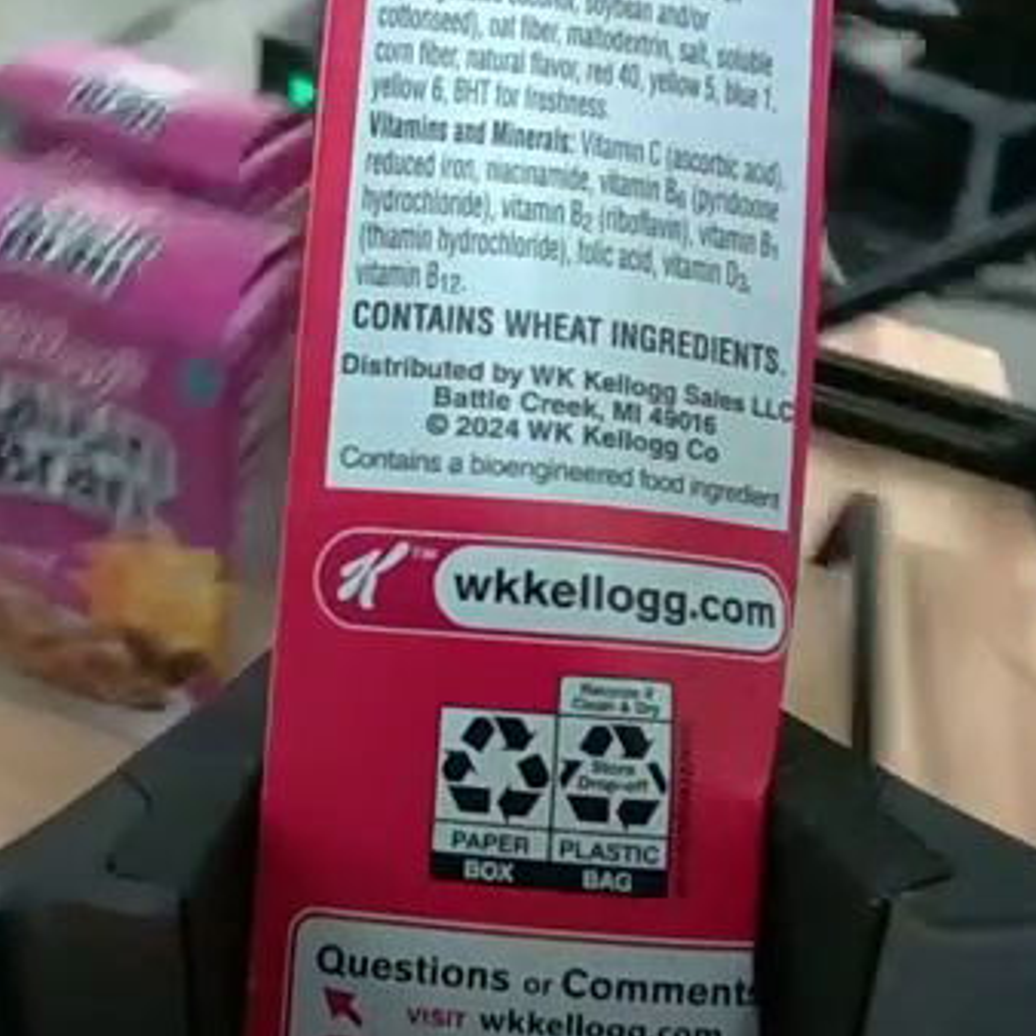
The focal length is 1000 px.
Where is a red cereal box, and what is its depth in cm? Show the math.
Location: (559, 338)
Edges: (293, 498), (797, 539)
Apparent span = √((797 − 293)² + (539 − 498)²) = 506 px
Real span ≈ 3.7 cm
Distance = focal length × real span ÷ apparent span = 1000 × 3.7 ÷ 506 = 7.3 cm
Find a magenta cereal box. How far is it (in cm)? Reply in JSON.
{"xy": [197, 139], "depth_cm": 22.2}
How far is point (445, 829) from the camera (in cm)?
7.1
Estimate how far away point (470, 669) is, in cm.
7.1
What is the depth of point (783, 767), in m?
0.08
